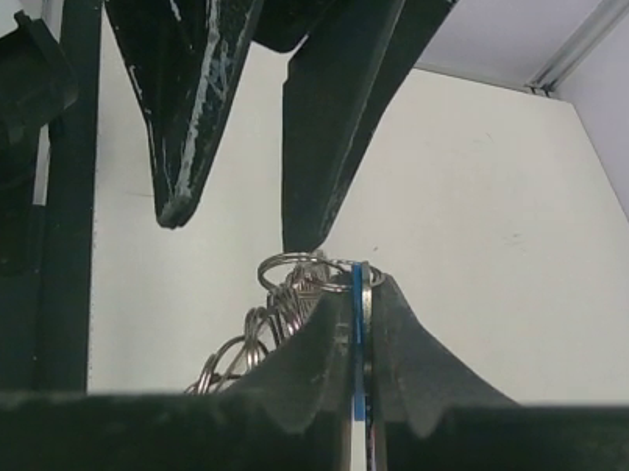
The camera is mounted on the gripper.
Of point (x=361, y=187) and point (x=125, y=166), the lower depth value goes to point (x=125, y=166).
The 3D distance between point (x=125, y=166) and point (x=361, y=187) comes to 9.6 inches.
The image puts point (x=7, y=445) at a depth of 1.3 inches.
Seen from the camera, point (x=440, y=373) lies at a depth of 3.4 inches.
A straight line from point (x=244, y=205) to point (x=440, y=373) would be 20.6 inches long.
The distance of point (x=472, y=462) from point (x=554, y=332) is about 27.2 inches.
